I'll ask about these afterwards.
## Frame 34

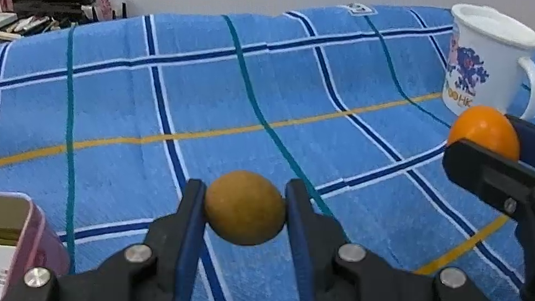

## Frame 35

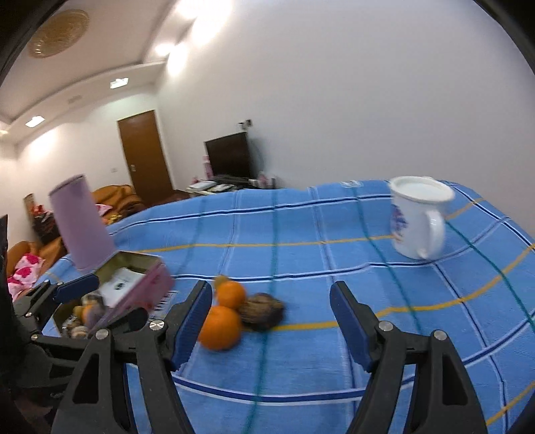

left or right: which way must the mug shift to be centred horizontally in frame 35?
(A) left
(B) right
(A)
